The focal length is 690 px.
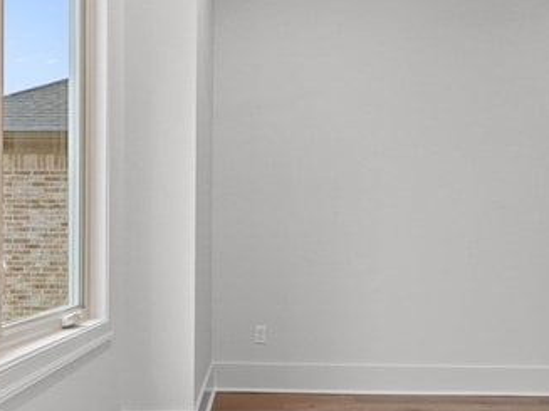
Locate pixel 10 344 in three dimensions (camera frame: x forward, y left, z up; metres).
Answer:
(1.79, 0.71, -0.37)

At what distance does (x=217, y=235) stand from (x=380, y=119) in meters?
1.23

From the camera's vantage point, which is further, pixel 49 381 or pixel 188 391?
pixel 188 391

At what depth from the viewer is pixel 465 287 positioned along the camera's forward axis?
4.26 metres

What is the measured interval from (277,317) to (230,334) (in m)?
0.31

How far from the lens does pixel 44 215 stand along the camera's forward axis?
221cm

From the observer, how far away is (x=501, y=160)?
14.2ft

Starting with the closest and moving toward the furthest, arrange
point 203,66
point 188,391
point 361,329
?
point 188,391 < point 203,66 < point 361,329

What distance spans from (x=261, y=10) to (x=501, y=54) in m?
1.50

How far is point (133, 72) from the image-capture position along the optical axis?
3.06 meters

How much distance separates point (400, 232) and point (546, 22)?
5.15 feet

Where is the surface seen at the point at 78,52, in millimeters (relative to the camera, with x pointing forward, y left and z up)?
(2666, 756, 583)

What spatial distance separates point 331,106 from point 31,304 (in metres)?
2.65

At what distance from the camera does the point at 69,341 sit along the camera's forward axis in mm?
2072

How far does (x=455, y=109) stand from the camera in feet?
14.2

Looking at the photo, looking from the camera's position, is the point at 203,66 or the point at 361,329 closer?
the point at 203,66

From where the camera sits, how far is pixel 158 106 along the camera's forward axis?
3058 millimetres

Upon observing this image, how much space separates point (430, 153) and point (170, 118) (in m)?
1.90

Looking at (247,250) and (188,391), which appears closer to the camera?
(188,391)

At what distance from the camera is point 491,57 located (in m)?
4.36

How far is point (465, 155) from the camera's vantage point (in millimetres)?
4314

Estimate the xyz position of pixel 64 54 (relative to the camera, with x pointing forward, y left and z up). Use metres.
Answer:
(2.53, 0.77, 0.55)

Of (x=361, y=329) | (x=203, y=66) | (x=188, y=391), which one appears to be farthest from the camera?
(x=361, y=329)
